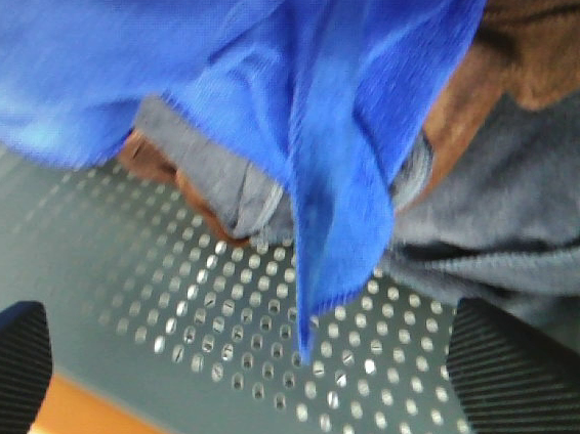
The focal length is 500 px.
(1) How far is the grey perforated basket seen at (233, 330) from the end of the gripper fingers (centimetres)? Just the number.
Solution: 13.5
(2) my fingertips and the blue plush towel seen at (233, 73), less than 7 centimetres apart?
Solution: No
